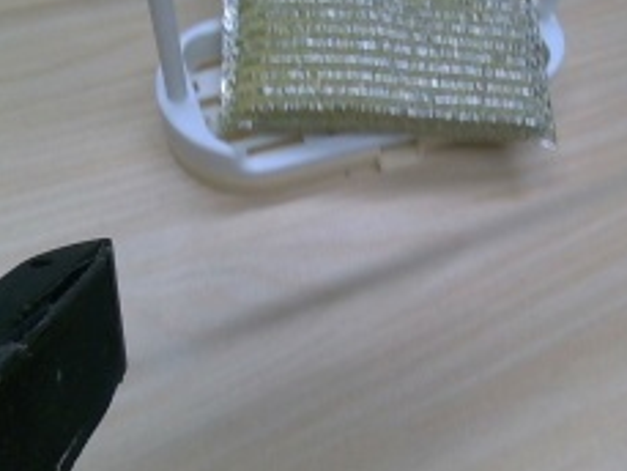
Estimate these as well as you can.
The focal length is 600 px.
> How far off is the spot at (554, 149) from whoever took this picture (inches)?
9.7
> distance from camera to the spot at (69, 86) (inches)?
9.7
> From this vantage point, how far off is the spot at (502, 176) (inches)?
9.4
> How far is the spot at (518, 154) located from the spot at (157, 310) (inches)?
6.1
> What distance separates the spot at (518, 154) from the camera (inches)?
9.6
